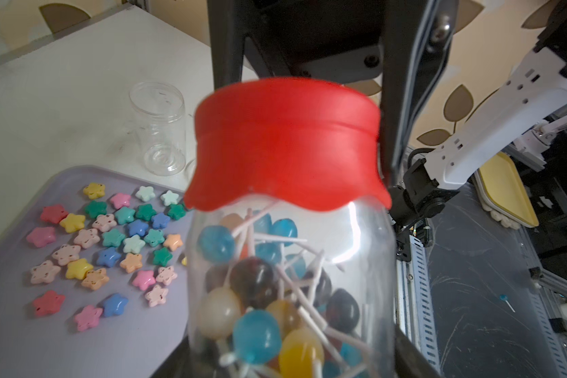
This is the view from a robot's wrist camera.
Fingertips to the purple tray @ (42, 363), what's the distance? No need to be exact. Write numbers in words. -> Thirty centimetres
